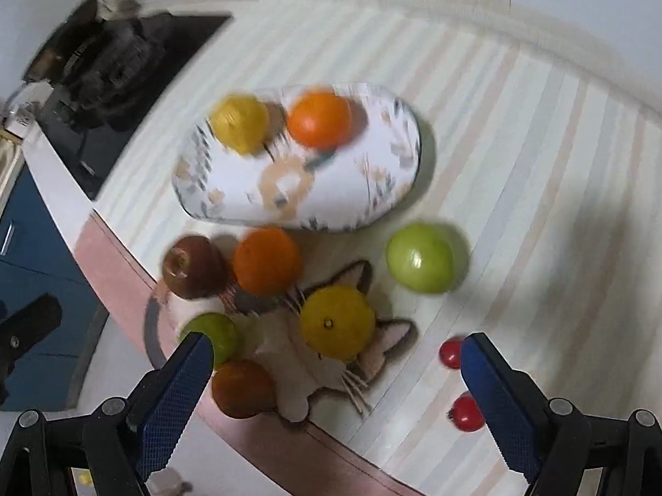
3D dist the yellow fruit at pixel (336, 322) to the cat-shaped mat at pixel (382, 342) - 6.0 cm
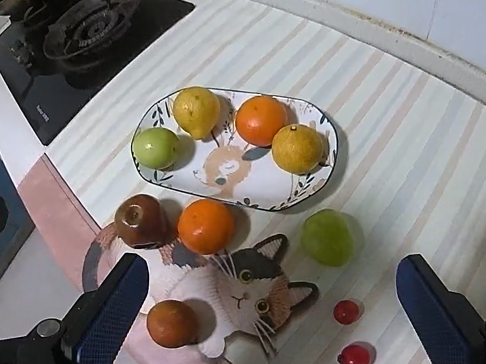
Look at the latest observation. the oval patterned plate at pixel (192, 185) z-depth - 41.3 cm
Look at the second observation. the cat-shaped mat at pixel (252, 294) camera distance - 35.4 cm
